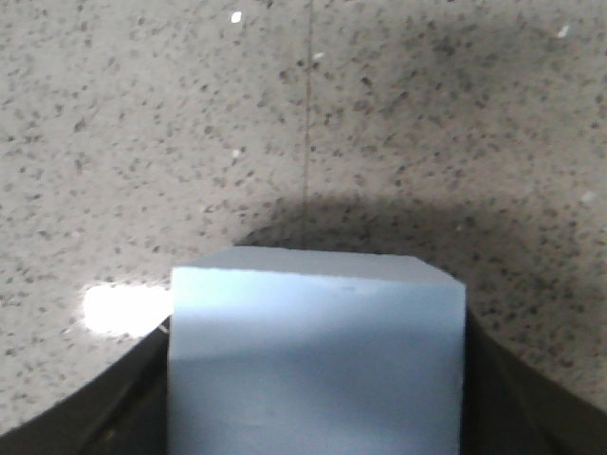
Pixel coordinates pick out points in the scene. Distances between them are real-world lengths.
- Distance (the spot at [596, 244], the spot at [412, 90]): 7.5 cm
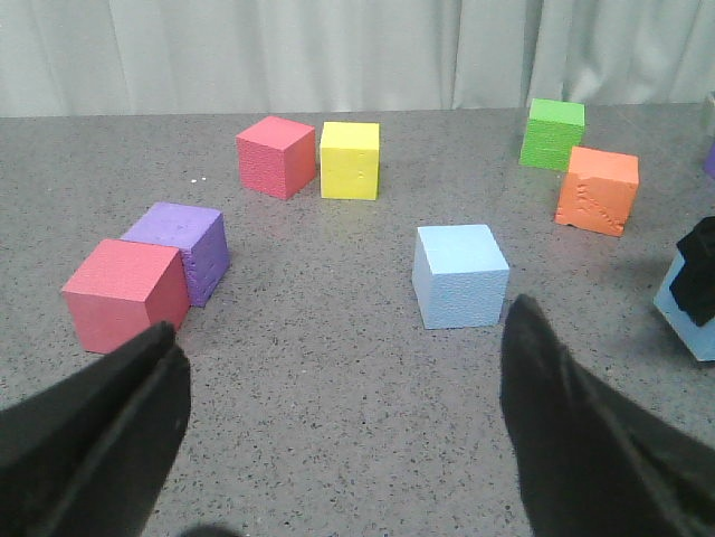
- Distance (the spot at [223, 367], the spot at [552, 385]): 34.4 cm
